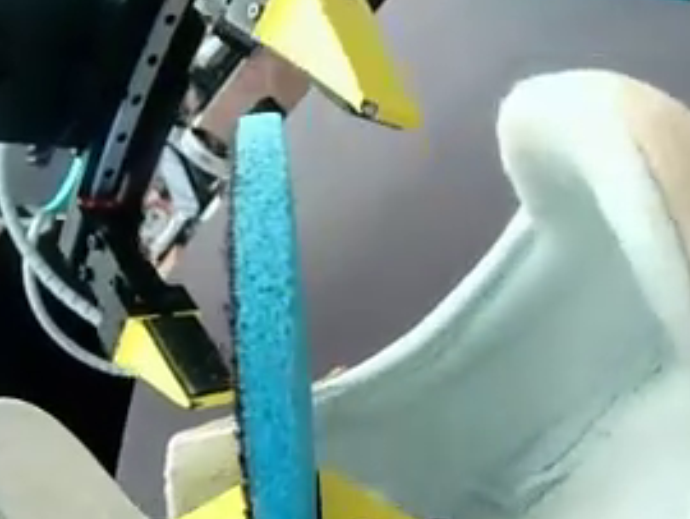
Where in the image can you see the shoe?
(647, 389)

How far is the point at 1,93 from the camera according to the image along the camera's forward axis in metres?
0.146

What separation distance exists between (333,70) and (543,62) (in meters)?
0.253

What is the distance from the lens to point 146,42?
0.511 feet

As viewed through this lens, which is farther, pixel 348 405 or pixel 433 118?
pixel 433 118

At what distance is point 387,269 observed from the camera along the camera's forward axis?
1.067 ft

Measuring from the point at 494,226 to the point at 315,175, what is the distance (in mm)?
303

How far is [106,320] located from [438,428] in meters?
0.113

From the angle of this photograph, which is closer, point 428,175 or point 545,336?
point 545,336

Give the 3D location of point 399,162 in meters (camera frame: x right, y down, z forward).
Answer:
(0.041, -0.072, 0.392)

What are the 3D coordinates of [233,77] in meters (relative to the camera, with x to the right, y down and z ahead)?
(-0.515, -0.865, 2.415)

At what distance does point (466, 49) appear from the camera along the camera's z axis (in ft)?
1.344

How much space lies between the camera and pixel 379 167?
1.382 ft

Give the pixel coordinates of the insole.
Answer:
(267, 310)

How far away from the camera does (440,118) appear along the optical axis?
1.240ft

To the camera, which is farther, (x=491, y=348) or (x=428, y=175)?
(x=428, y=175)

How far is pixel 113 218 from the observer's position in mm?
181

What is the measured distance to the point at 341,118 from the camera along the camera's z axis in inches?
22.55

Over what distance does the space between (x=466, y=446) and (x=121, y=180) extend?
14.5 cm
